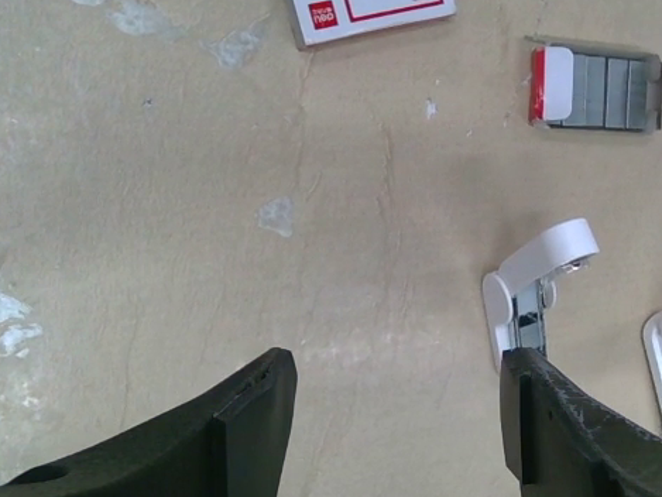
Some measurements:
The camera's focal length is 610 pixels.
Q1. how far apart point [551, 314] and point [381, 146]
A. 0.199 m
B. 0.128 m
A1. B. 0.128 m

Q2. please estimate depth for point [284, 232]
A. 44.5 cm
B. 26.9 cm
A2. B. 26.9 cm

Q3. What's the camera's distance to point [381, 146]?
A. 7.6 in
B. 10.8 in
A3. B. 10.8 in

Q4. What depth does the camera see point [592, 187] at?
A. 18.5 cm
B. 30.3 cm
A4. B. 30.3 cm

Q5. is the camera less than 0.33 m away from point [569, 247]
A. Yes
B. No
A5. A. Yes

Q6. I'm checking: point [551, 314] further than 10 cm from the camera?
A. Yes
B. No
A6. A. Yes

